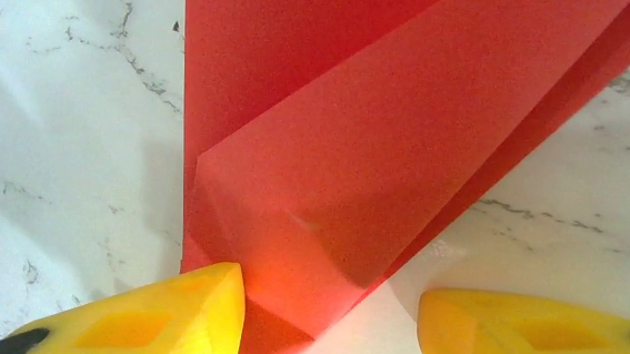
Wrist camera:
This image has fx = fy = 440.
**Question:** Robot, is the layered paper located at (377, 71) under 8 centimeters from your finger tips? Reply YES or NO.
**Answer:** YES

